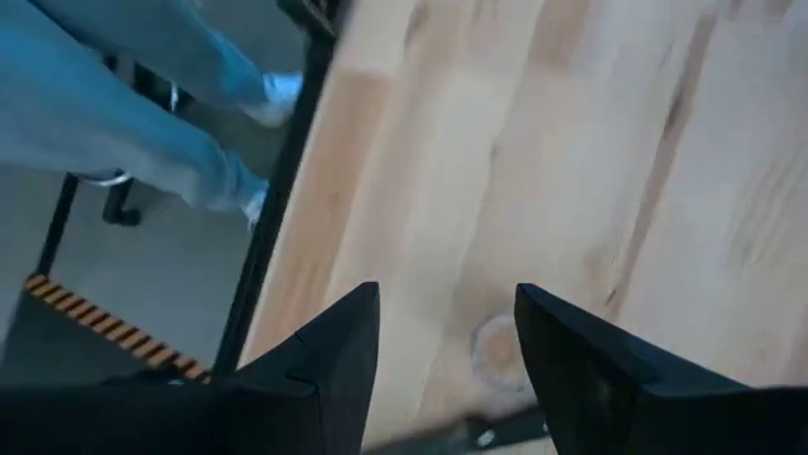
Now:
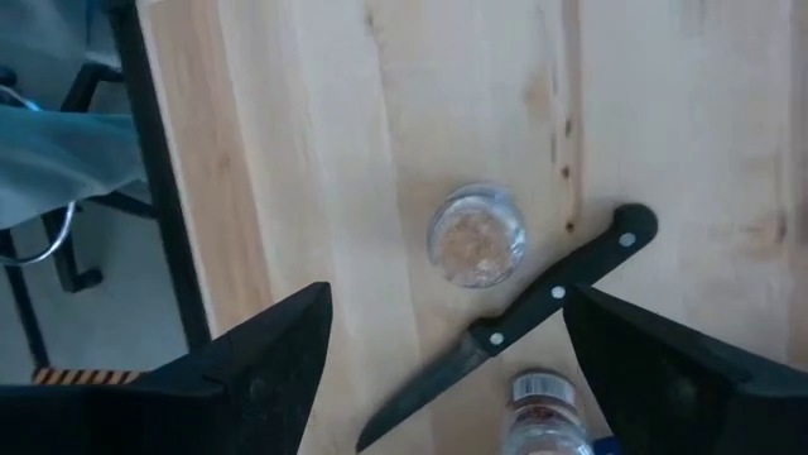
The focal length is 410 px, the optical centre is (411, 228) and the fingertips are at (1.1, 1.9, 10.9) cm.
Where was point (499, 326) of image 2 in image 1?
[491, 429]
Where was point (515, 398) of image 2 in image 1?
out of view
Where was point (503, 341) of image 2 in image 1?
[489, 444]
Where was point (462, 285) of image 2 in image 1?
[483, 379]
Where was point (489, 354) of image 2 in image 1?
[473, 449]
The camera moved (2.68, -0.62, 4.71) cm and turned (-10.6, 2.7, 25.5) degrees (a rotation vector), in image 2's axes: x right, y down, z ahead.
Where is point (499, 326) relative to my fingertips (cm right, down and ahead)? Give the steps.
Match in image 1: (491, 429)
Lens distortion: small
With the camera's turn undone = (491, 429) rotated by (10.6, -2.7, -25.5) degrees = (525, 298)
Shift in y = 298 - 326 = -28 px
Pixels from centre = 298 - 228 = 70 px
Depth = (focal length * move down - pixels from centre * move ahead) / shift = (410 * (-0.62) - 70 * 4.71) / (-28) = (-254.2 - 329.7) / (-28) = -583.9 / (-28) = 20.9 cm
Right of the camera = (x - centre x) * depth / focal length = (499 - 411) * 20.9 / 410 = 4.5 cm
Down from the camera = (y - centre y) * depth / focal length = (326 - 228) * 20.9 / 410 = 5.0 cm
Offset = (right, down, depth) - fingertips = (4.5, 5.0, 20.9) - (1.1, 1.9, 10.9) = (3.4, 3.1, 10.0) cm
Is that point where the fingertips would close? no
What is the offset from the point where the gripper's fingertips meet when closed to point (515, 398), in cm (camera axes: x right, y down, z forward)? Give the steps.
Match in image 1: out of view, so can't triangulate
Depth: about 20.6 cm
Right of the camera = (x - centre x) * depth / focal length = (515 - 411) * 20.6 / 410 = 5.2 cm
Down from the camera = (y - centre y) * depth / focal length = (398 - 228) * 20.6 / 410 = 8.5 cm
Offset = (right, down, depth) - fingertips = (5.2, 8.5, 20.6) - (1.1, 1.9, 10.9) = (4.1, 6.6, 9.7) cm
Is that point where the fingertips would close? no
